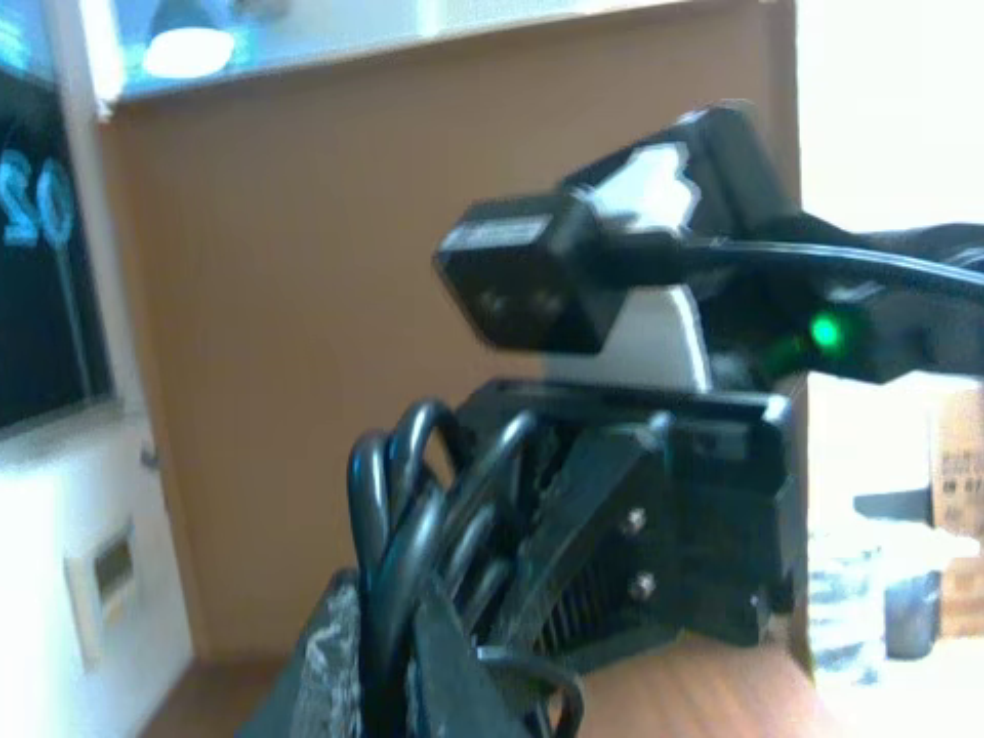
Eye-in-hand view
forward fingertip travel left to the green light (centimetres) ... 16.0
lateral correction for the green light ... right
